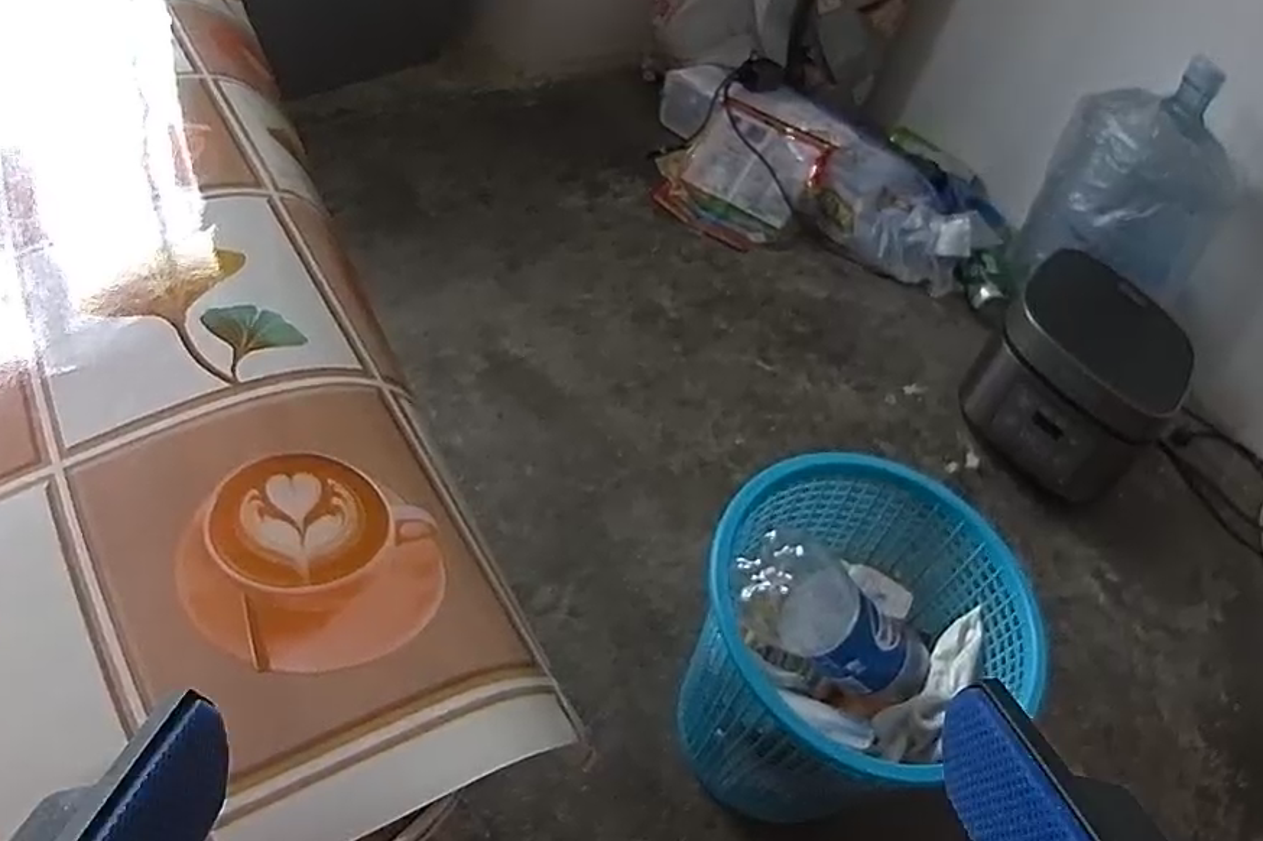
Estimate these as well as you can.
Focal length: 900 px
<question>Suppose a half-photo thumbnail must include the part of the blue basket located at [873, 512]. Which half, left or right, should it show?</question>
<answer>right</answer>
<question>For the part of the blue basket located at [873, 512] to be kept by the crop, which half of the frame should be trimmed off, left or right?</question>
<answer>left</answer>
